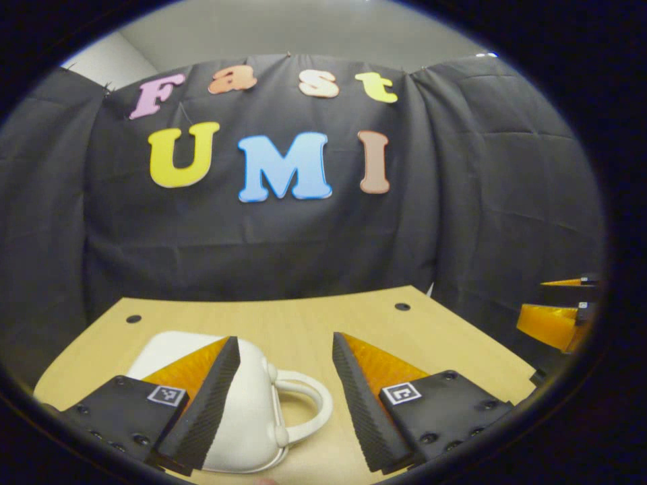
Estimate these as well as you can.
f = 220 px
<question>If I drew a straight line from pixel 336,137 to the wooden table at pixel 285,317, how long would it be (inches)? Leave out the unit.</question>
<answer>36.9</answer>
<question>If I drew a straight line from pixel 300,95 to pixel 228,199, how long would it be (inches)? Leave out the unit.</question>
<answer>29.4</answer>
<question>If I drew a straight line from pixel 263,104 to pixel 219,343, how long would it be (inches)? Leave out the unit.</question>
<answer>45.7</answer>
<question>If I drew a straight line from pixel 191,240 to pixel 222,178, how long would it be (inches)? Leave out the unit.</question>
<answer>14.0</answer>
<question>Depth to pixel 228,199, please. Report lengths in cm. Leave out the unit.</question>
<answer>86.1</answer>
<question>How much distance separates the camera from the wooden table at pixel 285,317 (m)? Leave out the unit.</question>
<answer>0.605</answer>
